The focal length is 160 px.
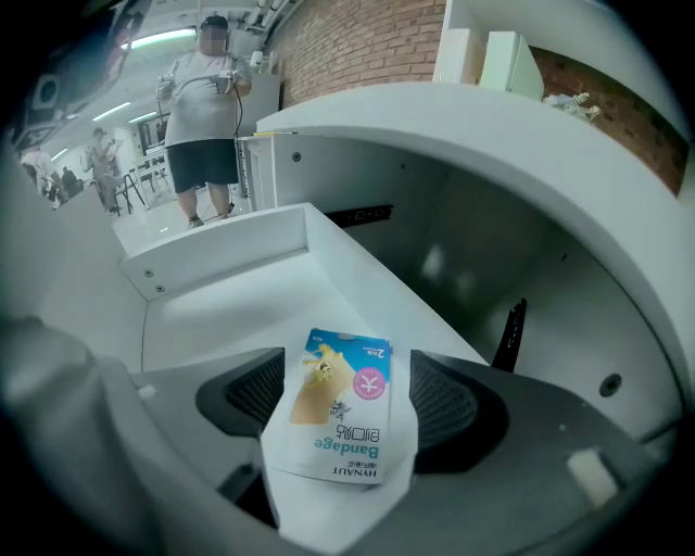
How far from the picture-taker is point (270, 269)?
24.2cm

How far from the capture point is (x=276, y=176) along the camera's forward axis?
21.7 centimetres

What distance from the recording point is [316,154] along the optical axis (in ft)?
0.746

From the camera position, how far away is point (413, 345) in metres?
0.145

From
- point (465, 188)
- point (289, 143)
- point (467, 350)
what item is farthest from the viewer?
point (465, 188)

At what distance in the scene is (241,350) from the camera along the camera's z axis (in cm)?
15.5

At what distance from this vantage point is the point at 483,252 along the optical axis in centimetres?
36.7

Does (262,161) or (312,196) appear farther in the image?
(262,161)

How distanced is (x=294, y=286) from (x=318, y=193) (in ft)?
0.551

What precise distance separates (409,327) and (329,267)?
13.9 cm

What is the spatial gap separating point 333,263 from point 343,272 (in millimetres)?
23

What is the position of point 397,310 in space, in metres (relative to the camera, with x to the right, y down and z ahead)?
(0.049, 0.034, 0.151)

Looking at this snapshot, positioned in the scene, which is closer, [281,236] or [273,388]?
[273,388]

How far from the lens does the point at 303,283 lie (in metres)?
0.232

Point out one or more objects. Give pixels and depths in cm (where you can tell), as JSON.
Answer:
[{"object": "open white drawer", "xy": [238, 292], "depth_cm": 20.4}, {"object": "small bandage packet", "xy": [342, 408]}, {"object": "person", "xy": [207, 119]}]

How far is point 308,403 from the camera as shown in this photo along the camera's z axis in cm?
12.1

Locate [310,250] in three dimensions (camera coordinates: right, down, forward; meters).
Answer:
(-0.064, -0.041, 0.280)

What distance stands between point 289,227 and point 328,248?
82mm
